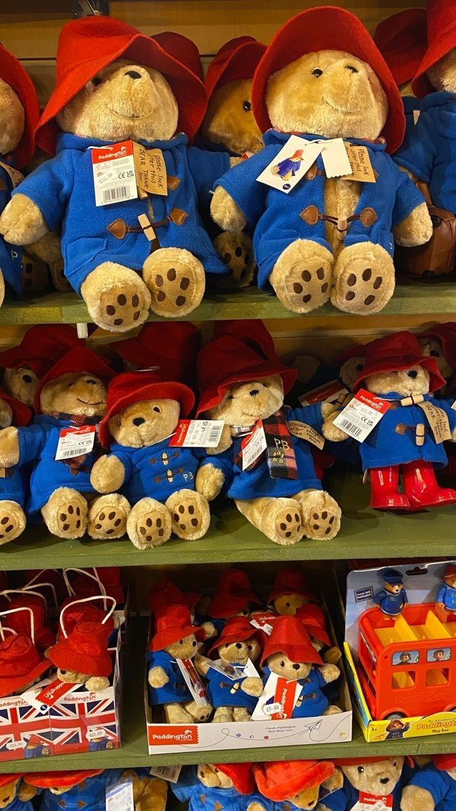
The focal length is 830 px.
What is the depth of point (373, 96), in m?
0.958
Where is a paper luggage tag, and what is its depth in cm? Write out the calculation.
Pixel: (290, 163)
Endpoints: (266, 185), (321, 141)
Span in the image = sqrt((321 - 266)^2 + (185 - 141)^2) = 70 px
Physical span: about 8.1 cm
Depth = focal length * physical span / span in the image = 830 * 8.1 / 70 = 96.0 cm
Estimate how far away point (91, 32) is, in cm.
98.1
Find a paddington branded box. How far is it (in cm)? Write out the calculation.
Pixel: (248, 728)
Endpoints: (148, 736), (350, 720)
Span in the image = sqrt((350 - 148)^2 + (736 - 720)^2) = 203 px
Physical span: about 28.0 cm
Depth = focal length * physical span / span in the image = 830 * 28.0 / 203 = 114.5 cm
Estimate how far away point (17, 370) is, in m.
1.177
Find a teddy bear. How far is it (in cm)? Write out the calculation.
Pixel: (323, 206)
Endpoints: (321, 9), (335, 305)
Span in the image = sqrt((335 - 321)^2 + (305 - 9)^2) = 296 px
Physical span: about 34.6 cm
Depth = focal length * physical span / span in the image = 830 * 34.6 / 296 = 97.0 cm
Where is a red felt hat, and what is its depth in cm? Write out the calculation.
Pixel: (105, 50)
Endpoints: (56, 65), (202, 82)
Span in the image = sqrt((202 - 56)^2 + (82 - 65)^2) = 147 px
Physical span: about 17.3 cm
Depth = focal length * physical span / span in the image = 830 * 17.3 / 147 = 97.7 cm
